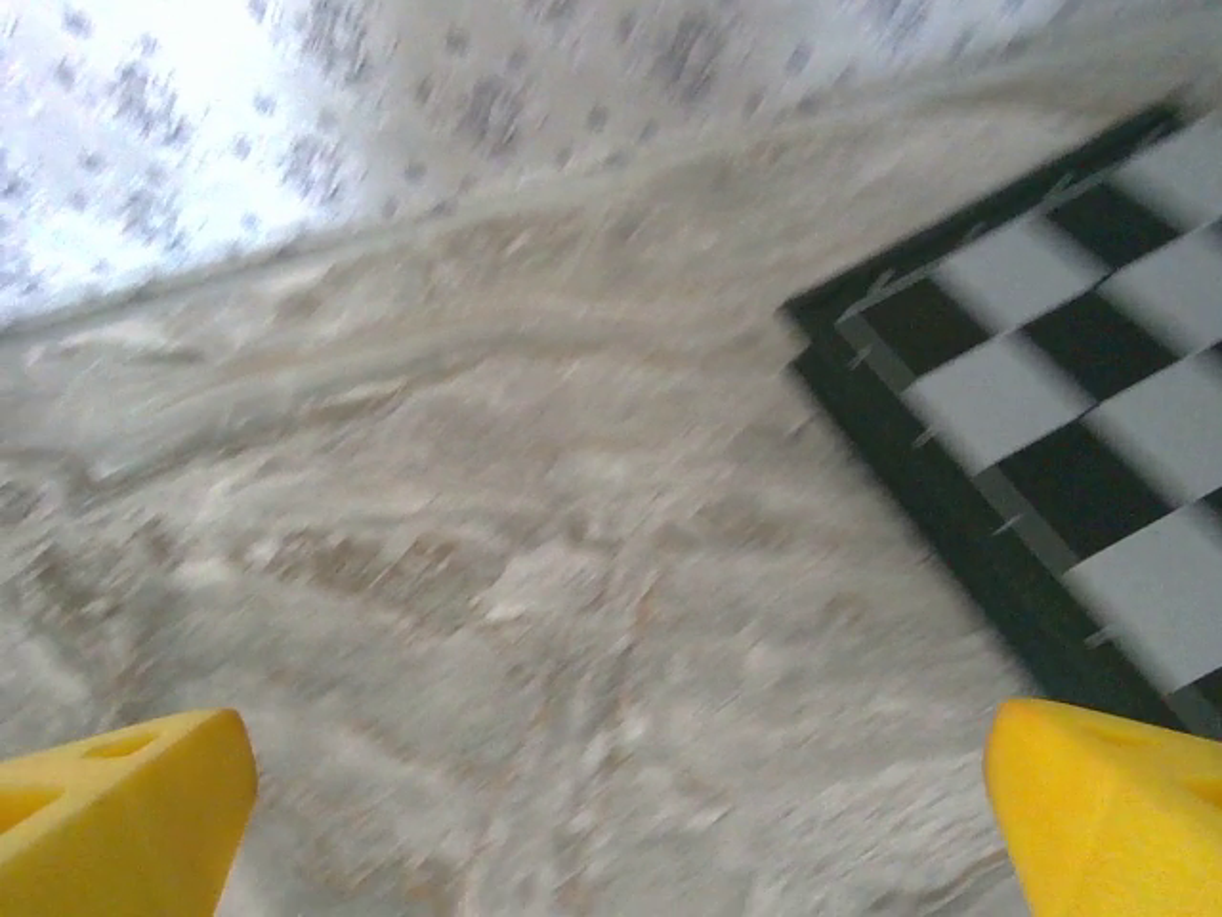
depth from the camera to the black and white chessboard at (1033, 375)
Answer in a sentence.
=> The distance between the lens and the black and white chessboard at (1033, 375) is 0.253 metres.
